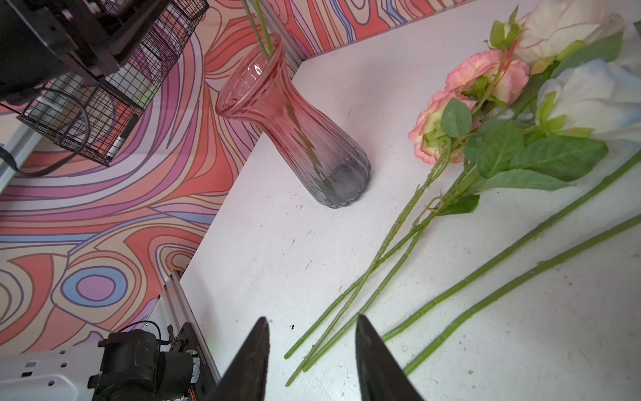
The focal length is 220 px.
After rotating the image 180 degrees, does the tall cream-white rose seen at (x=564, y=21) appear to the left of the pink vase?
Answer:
yes
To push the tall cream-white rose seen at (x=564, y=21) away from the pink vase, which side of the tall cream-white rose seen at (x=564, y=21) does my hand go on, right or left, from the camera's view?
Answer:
left
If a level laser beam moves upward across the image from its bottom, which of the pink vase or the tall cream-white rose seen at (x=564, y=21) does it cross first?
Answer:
the pink vase
